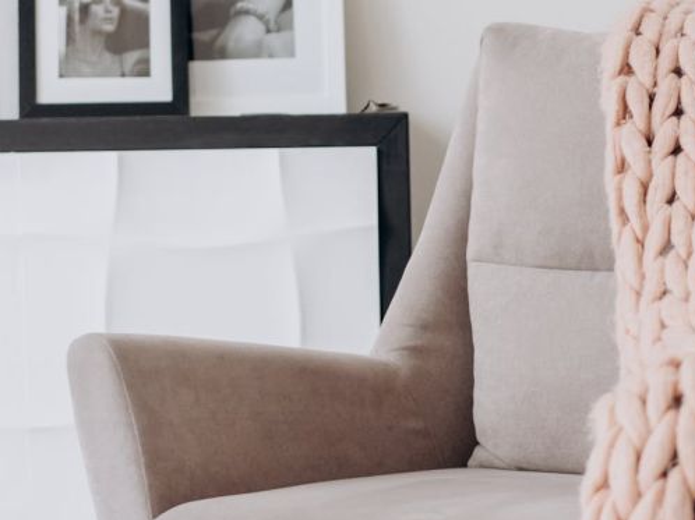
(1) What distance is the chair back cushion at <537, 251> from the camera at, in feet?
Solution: Roughly 8.3 feet
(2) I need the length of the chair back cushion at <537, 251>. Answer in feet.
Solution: Roughly 1.8 feet
